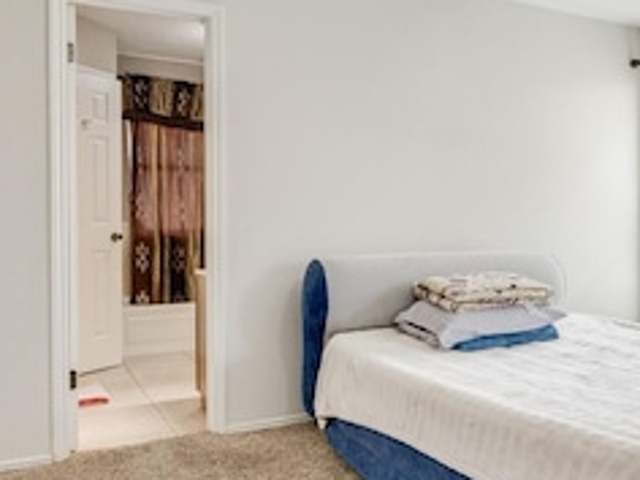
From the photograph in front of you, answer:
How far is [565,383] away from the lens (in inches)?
93.0

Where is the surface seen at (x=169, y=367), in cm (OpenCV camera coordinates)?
(-99, 88, 542)

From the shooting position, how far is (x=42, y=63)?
3296mm

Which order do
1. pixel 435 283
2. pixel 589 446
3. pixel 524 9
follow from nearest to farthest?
pixel 589 446 → pixel 435 283 → pixel 524 9

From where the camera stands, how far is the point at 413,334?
3.32 m

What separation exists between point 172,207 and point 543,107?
329cm

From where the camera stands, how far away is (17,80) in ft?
10.7

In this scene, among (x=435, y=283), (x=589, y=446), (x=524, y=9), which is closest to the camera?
(x=589, y=446)

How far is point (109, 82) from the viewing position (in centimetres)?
534

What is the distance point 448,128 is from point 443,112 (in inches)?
3.9

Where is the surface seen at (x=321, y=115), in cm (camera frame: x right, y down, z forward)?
(4, -66, 377)

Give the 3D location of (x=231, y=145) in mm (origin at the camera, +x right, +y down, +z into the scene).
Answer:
(-385, -473, 3597)

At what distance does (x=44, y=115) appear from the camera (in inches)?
130

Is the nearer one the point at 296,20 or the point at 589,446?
the point at 589,446

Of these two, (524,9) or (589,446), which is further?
(524,9)

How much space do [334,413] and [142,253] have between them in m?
3.34

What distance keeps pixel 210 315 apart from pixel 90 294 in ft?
6.23

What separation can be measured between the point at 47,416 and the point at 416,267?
69.2 inches

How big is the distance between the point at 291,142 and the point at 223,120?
356mm

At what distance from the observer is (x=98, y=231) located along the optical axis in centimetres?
537

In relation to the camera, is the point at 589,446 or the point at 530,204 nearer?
the point at 589,446

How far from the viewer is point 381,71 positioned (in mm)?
3894

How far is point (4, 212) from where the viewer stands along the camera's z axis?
3273 mm
